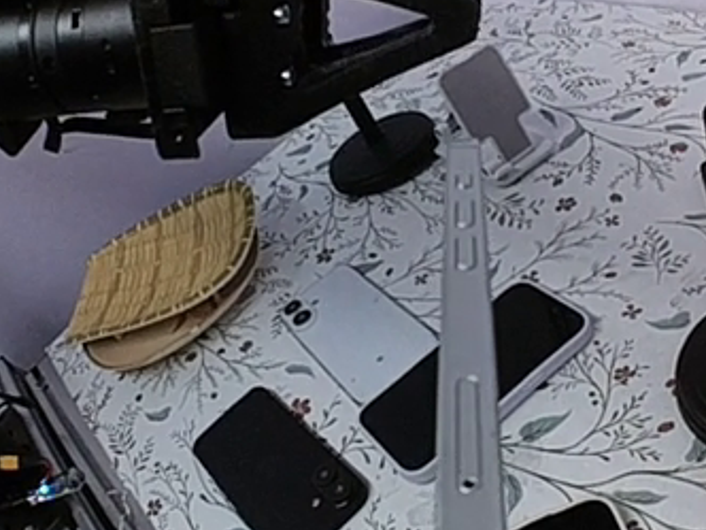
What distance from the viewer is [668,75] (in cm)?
60.6

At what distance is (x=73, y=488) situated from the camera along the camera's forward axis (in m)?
0.534

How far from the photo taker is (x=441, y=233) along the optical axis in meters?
0.573

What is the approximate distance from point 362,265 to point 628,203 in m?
0.216

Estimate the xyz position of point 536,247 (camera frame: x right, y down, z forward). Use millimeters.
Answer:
(133, -13, 513)

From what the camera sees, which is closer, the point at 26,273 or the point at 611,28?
the point at 611,28

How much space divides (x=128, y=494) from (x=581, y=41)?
24.18 inches

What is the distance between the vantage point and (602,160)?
0.553m

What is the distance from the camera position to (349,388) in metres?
0.488

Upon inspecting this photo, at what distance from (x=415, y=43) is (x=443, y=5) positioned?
1.5 cm

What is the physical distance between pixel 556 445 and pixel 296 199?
407 mm

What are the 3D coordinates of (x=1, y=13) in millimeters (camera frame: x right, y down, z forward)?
(-134, -94, 242)

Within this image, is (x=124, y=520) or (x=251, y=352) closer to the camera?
(x=124, y=520)

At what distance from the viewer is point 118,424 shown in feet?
1.891

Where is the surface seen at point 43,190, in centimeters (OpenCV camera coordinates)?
(-34.3, -8.3, 75.4)

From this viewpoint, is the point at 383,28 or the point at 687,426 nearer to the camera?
the point at 687,426

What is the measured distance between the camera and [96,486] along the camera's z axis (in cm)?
54.1

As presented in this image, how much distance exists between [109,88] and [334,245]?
1.280 ft

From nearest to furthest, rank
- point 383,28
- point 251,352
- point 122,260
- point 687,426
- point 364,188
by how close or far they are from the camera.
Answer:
point 687,426
point 251,352
point 364,188
point 122,260
point 383,28

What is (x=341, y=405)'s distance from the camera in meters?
0.483

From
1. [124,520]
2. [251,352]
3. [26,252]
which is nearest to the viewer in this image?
[124,520]

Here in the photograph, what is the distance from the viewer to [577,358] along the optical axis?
0.423m

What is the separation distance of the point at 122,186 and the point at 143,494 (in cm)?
41.6
